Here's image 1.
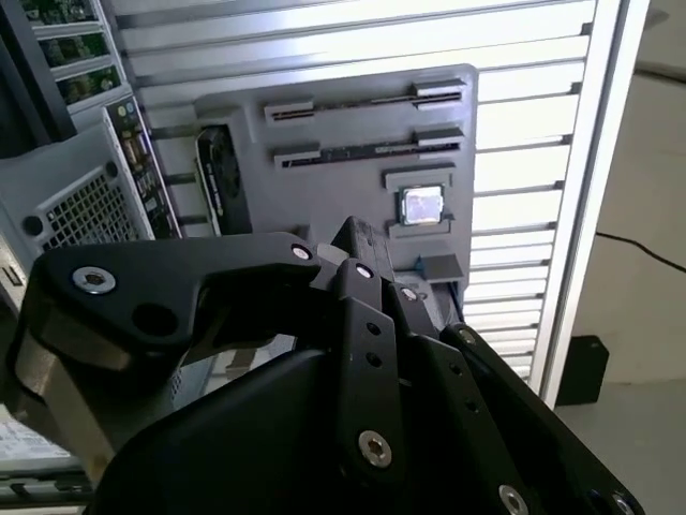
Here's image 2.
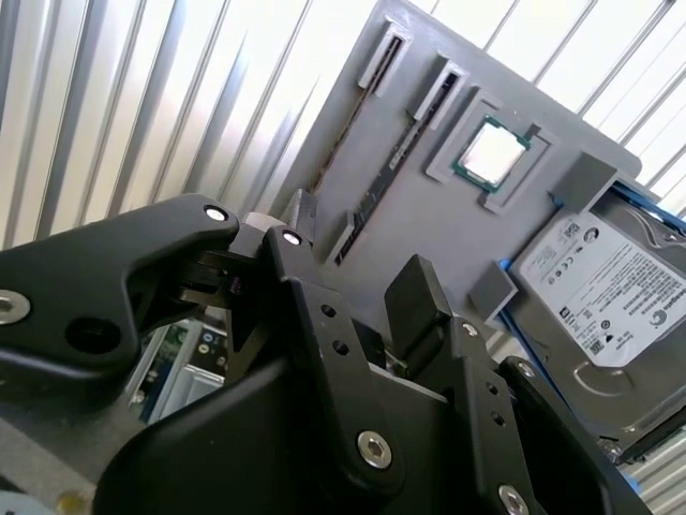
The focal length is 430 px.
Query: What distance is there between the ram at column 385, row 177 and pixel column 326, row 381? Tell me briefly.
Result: ~20.9 cm
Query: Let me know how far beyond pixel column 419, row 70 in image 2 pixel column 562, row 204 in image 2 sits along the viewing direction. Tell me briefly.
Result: The gap is 4.4 cm.
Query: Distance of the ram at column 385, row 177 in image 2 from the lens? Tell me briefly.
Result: That's 26.5 cm.
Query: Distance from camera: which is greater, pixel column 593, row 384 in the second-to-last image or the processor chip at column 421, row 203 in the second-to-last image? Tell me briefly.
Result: Pixel column 593, row 384 in the second-to-last image is farther.
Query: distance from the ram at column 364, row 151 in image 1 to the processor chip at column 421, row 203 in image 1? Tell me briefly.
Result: Around 6.4 cm, point to point.
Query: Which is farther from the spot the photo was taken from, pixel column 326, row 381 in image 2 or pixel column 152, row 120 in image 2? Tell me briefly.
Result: Pixel column 152, row 120 in image 2, it's more distant.
